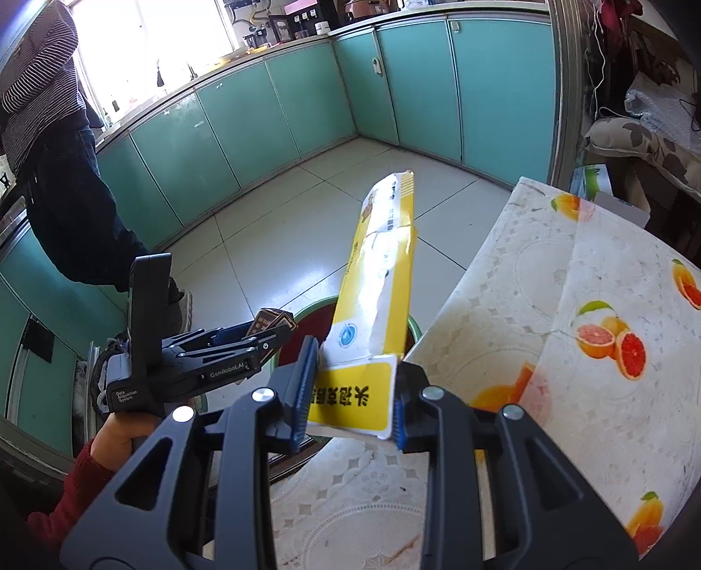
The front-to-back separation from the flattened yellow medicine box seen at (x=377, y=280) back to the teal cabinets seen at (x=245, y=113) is 107.7 centimeters.
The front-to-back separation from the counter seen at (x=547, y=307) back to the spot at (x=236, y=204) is 125.3 centimeters.
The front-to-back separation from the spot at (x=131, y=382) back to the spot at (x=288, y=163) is 139.4 centimeters.
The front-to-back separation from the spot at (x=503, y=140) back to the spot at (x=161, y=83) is 23.4 centimeters.
